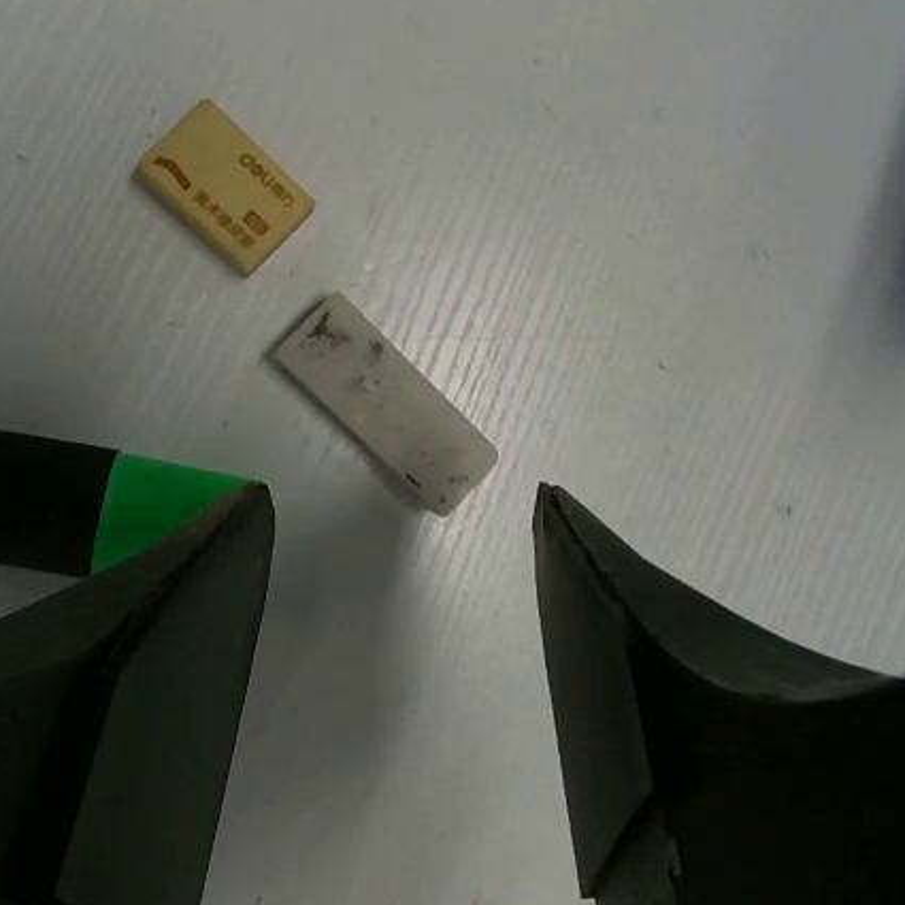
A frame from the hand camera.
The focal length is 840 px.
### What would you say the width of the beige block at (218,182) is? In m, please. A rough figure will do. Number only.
0.03

